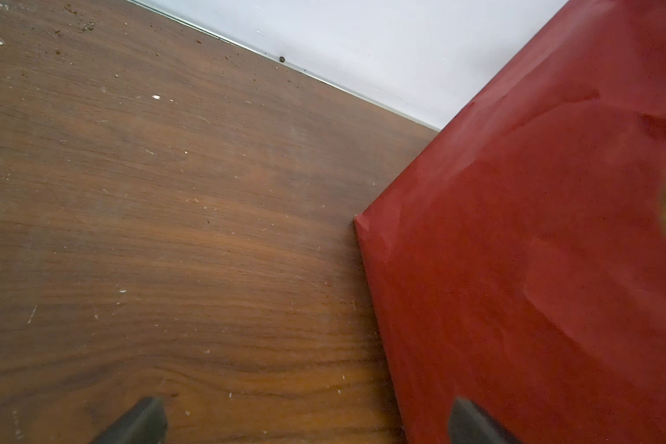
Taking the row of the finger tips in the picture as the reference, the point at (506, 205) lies above it.
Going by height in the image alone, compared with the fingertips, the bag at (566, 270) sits higher.
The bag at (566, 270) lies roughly 120mm from the fingertips.
